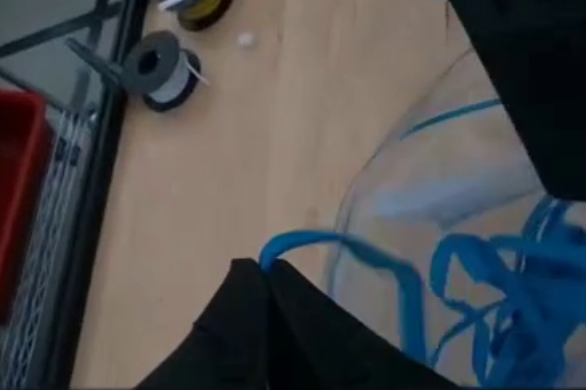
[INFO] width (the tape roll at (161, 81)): 70 mm.
